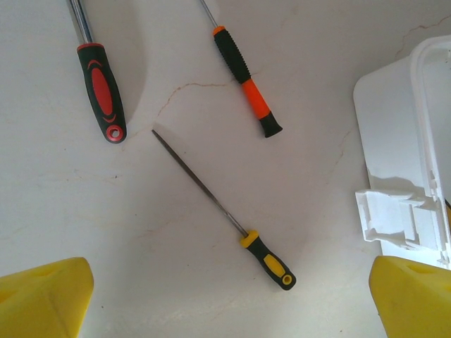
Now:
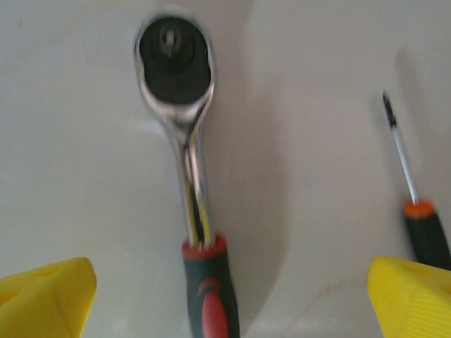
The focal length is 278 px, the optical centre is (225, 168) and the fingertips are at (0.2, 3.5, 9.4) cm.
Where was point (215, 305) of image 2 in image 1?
[99, 76]
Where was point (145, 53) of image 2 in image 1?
out of view
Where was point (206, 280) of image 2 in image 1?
[91, 61]
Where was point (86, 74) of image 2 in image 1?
out of view
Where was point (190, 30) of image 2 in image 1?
out of view
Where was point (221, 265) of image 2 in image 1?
[101, 55]
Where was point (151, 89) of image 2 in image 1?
out of view
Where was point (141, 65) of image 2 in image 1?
out of view
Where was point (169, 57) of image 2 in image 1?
out of view
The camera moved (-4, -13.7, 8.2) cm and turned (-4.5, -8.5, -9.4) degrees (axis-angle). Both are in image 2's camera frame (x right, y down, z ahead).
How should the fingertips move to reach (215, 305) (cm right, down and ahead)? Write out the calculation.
Same point in image 1: (99, 76)
Lens distortion: small
Corrected for the turn = (99, 76) rotated by (4.5, 8.5, 9.4) degrees = (160, 41)
Shift in y = 41 - 305 = -264 px
Pixels from centre = 41 - 168 = -127 px
Depth = (focal length * move down - pixels from centre * move ahead) / shift = (278 * (-13.7) - (-127) * 8.2) / (-264) = (-3808.6 - (-1041.4)) / (-264) = -2767.2 / (-264) = 10.5 cm
Right of the camera = (x - centre x) * depth / focal length = (215 - 225) * 10.5 / 278 = -0.4 cm
Down from the camera = (y - centre y) * depth / focal length = (305 - 168) * 10.5 / 278 = 5.2 cm
From the fingertips = (right, down, depth) - fingertips = (-0.4, 5.2, 10.5) - (0.2, 3.5, 9.4) = (-0.6, 1.7, 1.1) cm
Would the fingertips close on that exact spot? no
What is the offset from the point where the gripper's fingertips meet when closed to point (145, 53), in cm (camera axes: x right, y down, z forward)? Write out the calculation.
Same point in image 1: out of view, so can't triangulate
Depth by eye ≈ 9.2 cm
Right of the camera = (x - centre x) * depth / focal length = (145 - 225) * 9.2 / 278 = -2.6 cm
Down from the camera = (y - centre y) * depth / focal length = (53 - 168) * 9.2 / 278 = -3.8 cm
From the fingertips = (right, down, depth) - fingertips = (-2.6, -3.8, 9.2) - (0.2, 3.5, 9.4) = (-2.8, -7.3, -0.2) cm
Would the fingertips close on that exact spot? no
